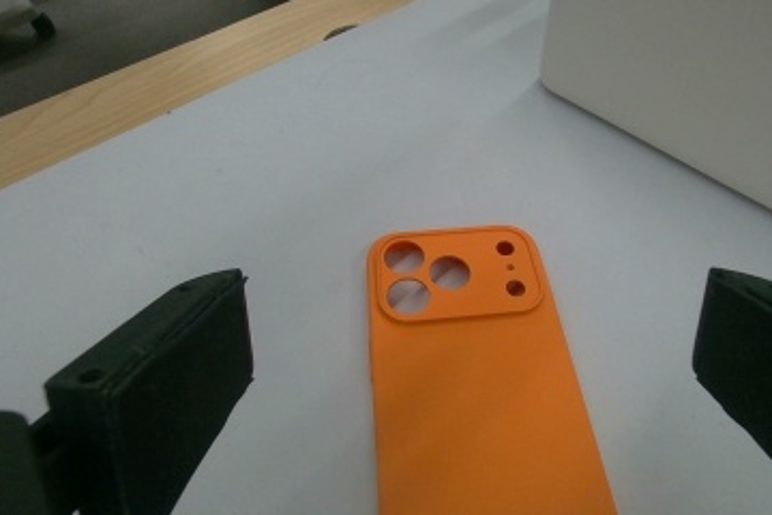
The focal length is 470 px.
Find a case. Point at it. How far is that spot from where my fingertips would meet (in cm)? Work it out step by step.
Where the fingertips would meet: at (462, 288), depth ≈ 11.4 cm
Case: at (477, 387), depth ≈ 16.9 cm
Forward = object depth - fingertip depth = 16.9 - 11.4 = 5.5 cm
Right of the fingertips ≈ 1.0 cm
Down from the fingertips ≈ 4.0 cm
Total distance = sqrt(forward^2 + right^2 + down^2) = sqrt(5.5^2 + 1.0^2 + 4.0^2) = 6.9 cm
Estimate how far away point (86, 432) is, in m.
0.05
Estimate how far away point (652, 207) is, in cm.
23.3
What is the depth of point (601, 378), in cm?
18.2
